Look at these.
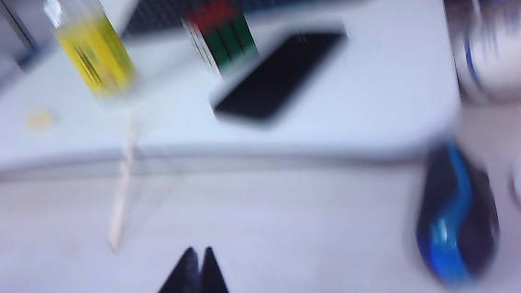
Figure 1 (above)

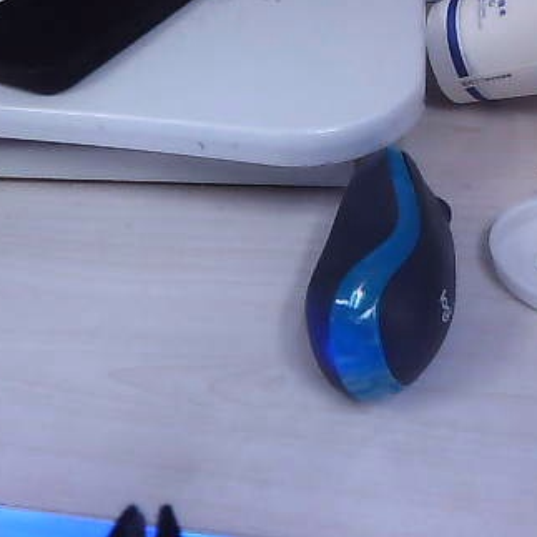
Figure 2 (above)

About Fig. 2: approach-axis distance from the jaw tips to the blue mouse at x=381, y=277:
0.115 m
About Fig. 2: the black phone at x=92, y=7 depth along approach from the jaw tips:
0.291 m
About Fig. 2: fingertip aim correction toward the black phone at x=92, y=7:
Left 0.053 m, up 0.028 m
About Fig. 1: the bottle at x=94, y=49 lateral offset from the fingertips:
Left 0.161 m
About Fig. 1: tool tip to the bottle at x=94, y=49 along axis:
0.384 m
